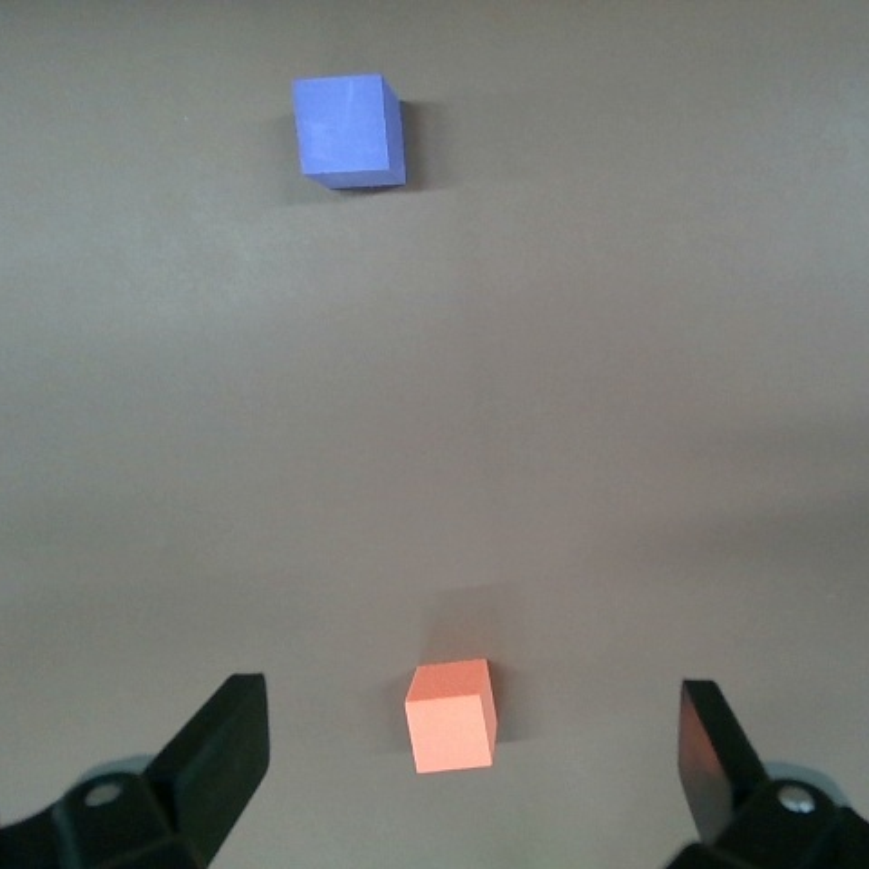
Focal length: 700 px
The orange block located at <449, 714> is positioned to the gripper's left.
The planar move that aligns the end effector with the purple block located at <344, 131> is 105mm to the left and 225mm up.
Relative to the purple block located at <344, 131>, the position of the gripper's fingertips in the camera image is lower.
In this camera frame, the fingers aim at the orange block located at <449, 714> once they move down.
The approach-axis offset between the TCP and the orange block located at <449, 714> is 360mm.
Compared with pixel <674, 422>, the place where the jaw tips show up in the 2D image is lower.
